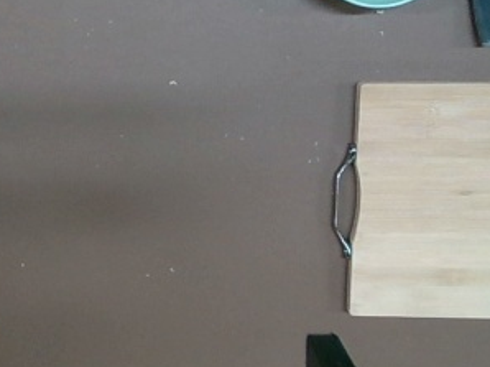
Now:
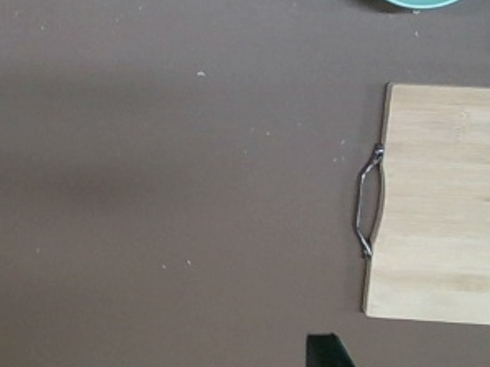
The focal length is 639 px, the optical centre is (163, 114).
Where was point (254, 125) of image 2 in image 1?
[228, 131]
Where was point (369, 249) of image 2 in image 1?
[349, 248]
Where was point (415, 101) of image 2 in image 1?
[384, 99]
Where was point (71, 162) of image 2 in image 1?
[51, 176]
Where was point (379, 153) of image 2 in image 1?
[352, 153]
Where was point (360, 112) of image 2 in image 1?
[332, 113]
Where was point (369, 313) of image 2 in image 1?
[353, 312]
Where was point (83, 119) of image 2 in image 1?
[60, 133]
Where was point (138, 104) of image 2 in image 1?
[113, 116]
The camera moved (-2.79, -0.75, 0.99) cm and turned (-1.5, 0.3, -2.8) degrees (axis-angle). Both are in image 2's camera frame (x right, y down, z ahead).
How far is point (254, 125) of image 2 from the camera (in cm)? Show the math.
In image 1: (228, 131)
Lens distortion: small
Corrected for the turn = (228, 131) rotated by (1.5, -0.3, 2.8) degrees = (224, 117)
Disparity in x = 224 - 254 = -30 px
Pixels from centre = 224 - 163 = 61 px
Depth = (focal length × move right - pixels from centre × move ahead) / disparity = (639 × (-2.79) - 61 × 0.99) / (-30) = (-1782.81 - 60.39) / (-30) = -1843.2 / (-30) = 61.4 cm
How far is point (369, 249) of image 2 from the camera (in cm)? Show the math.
In image 1: (349, 248)
Lens distortion: small
Corrected for the turn = (349, 248) rotated by (1.5, -0.3, 2.8) degrees = (338, 239)
Disparity in x = 338 - 369 = -31 px
Pixels from centre = 338 - 163 = 175 px
Depth = (focal length × move right - pixels from centre × move ahead) / disparity = (639 × (-2.79) - 175 × 0.99) / (-31) = (-1782.81 - 173.25) / (-31) = -1956.06 / (-31) = 63.1 cm
